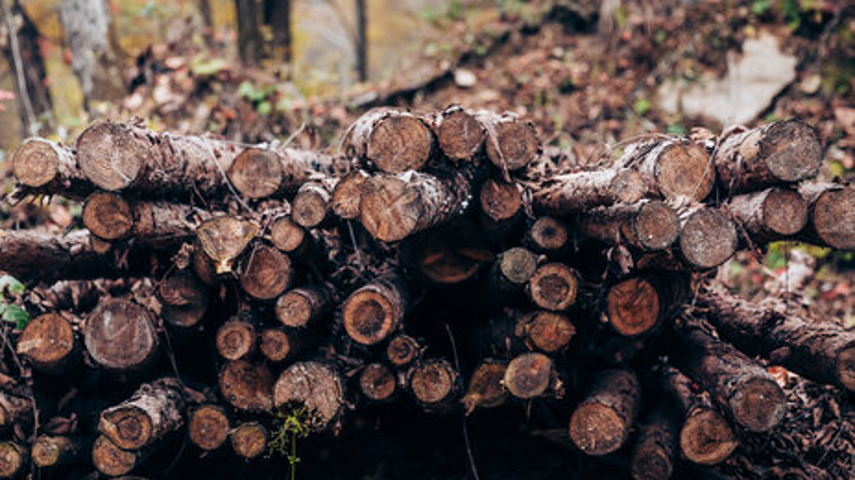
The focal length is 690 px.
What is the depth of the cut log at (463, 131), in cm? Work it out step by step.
Edge pixels: (456, 106), (456, 162)
Actual span ≈ 24.7 cm
Apparent span = 162 - 106 = 56 px
Distance from the camera = focal length · actual span / apparent span = 690 · 24.7 / 56 = 304.3 cm
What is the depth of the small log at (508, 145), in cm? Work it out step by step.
Edge pixels: (508, 113), (508, 178)
Actual span ≈ 30.5 cm
Apparent span = 178 - 113 = 65 px
Distance from the camera = focal length · actual span / apparent span = 690 · 30.5 / 65 = 323.8 cm
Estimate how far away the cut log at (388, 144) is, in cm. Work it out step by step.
Edge pixels: (343, 139), (434, 139)
Actual span ≈ 39.7 cm
Apparent span = 434 - 343 = 91 px
Distance from the camera = focal length · actual span / apparent span = 690 · 39.7 / 91 = 301.0 cm
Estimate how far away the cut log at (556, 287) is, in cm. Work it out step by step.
Edge pixels: (526, 287), (579, 287)
Actual span ≈ 24.5 cm
Apparent span = 579 - 526 = 53 px
Distance from the camera = focal length · actual span / apparent span = 690 · 24.5 / 53 = 319.0 cm
